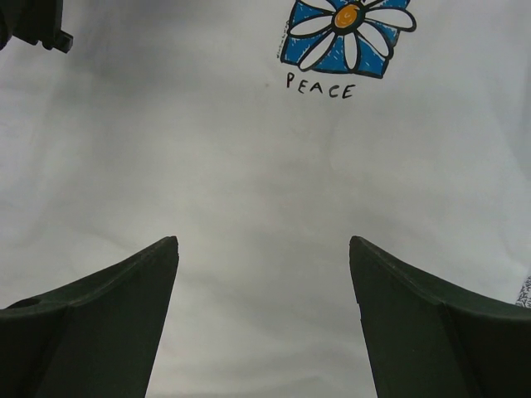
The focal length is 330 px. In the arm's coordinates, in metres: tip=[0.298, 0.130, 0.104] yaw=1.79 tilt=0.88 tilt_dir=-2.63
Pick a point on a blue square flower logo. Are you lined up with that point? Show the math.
Blue square flower logo: pixel (336, 36)
Going straight down, the gripper lands at: (305, 225)
Gap right in the picture ≈ 0.021 m
Gap up in the picture ≈ 0.127 m
Picture right, in the arm's axes = (cos(yaw), sin(yaw)) = (cos(1.79), sin(1.79)) = (-0.217, 0.976)
Picture up, in the arm's axes = (-sin(yaw), cos(yaw)) = (-0.976, -0.217)
Move = gap right × picture right + gap up × picture up = 0.021 × (-0.217, 0.976) + 0.127 × (-0.976, -0.217) = (-0.129, -0.007) m
Target = tip + move = (0.298, 0.130) + (-0.129, -0.007) = (0.169, 0.123) m
Length of the move = √((-0.129)² + (-0.007)²) = 0.129 m
Lined up (within 0.02 m)? 0.129 ≥ 0.02, so no
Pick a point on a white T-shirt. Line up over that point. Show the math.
White T-shirt: pixel (262, 132)
Going straight down, the gripper lands at: (305, 225)
Gap right in the picture ≈ -0.032 m
Gap up in the picture ≈ 0.068 m
Picture right, in the arm's axes = (cos(yaw), sin(yaw)) = (cos(1.79), sin(1.79)) = (-0.217, 0.976)
Picture up, in the arm's axes = (-sin(yaw), cos(yaw)) = (-0.976, -0.217)
Move = gap right × picture right + gap up × picture up = -0.032 × (-0.217, 0.976) + 0.068 × (-0.976, -0.217) = (-0.059, -0.046) m
Target = tip + move = (0.298, 0.130) + (-0.059, -0.046) = (0.239, 0.084) m
Length of the move = √((-0.059)² + (-0.046)²) = 0.075 m
Lined up to begin with (within 0.02 m)? 0.075 ≥ 0.02, so no
